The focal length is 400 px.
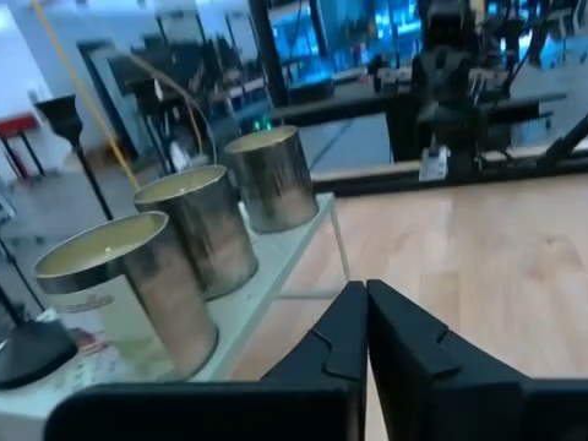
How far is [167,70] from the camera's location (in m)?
4.639

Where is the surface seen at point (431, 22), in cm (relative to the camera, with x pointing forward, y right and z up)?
(51.0, 18.2, 26.1)

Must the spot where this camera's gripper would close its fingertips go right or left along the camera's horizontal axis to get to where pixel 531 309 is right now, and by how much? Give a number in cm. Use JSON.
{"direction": "right", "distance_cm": 23.0}

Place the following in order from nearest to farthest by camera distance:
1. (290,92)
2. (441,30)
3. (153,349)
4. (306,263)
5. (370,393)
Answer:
(153,349) → (370,393) → (441,30) → (306,263) → (290,92)

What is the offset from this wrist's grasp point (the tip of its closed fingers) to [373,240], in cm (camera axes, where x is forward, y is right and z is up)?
(51.1, 10.7, -1.2)

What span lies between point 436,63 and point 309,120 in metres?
0.682

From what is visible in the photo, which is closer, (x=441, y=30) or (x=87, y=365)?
(x=87, y=365)

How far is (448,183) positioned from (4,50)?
5.433m

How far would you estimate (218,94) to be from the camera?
4765mm

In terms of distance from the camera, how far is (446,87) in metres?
0.491

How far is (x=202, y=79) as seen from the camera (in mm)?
4699

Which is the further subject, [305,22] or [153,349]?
[305,22]

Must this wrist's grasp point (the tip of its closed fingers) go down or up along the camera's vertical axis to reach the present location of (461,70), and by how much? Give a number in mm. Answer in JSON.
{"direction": "up", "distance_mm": 214}

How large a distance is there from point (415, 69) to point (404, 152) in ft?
1.958

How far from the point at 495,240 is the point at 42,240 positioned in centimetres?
442.9

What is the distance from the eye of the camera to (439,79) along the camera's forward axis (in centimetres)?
48.1

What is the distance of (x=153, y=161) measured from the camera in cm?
497.2

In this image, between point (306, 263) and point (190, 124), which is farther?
point (190, 124)

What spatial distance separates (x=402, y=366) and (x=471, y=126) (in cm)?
71.5

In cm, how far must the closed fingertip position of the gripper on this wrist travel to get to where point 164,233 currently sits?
15.1

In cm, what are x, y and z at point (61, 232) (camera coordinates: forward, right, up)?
(410.1, -229.9, -11.7)

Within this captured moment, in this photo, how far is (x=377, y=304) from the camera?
8.6cm

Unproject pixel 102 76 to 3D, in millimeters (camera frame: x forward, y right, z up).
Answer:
(4593, -2134, 1609)

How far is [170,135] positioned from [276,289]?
4.882 meters

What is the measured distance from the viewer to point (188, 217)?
29.3cm

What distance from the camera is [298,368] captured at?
0.200 feet

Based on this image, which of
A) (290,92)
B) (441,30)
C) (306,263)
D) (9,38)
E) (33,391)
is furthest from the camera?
(9,38)
